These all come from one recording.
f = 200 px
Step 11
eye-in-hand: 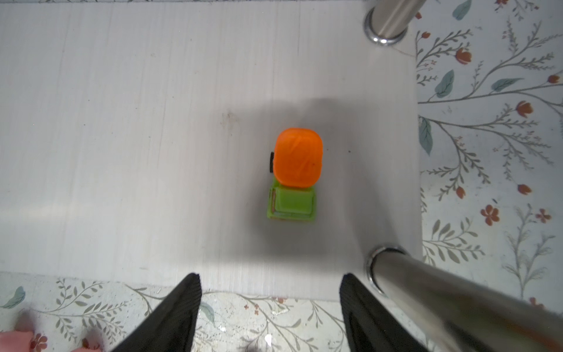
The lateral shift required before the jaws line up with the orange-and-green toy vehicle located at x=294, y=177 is 0.013 metres to the right.
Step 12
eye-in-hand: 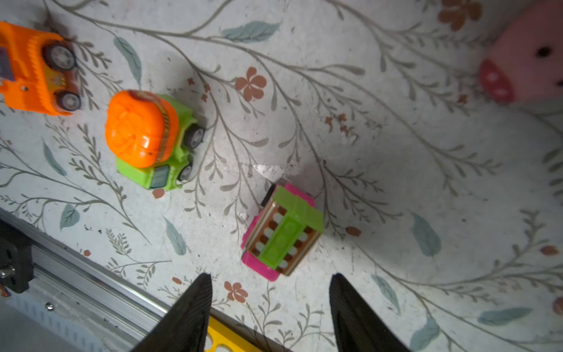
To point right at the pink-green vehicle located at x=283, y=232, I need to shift 0.006 metres to the right and 0.029 metres up.
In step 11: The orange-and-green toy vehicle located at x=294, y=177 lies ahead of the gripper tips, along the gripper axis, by 0.028 metres.
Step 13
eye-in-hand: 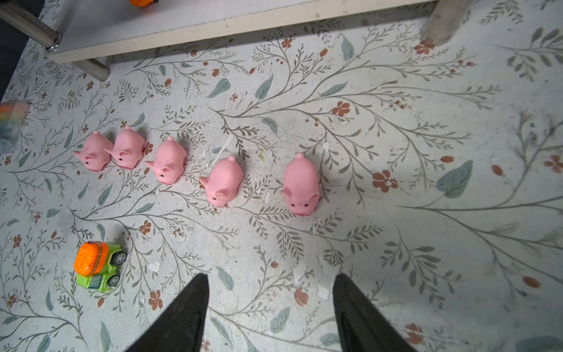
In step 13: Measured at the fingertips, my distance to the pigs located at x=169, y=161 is 0.175 metres.
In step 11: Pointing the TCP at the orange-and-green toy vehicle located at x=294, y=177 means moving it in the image up.
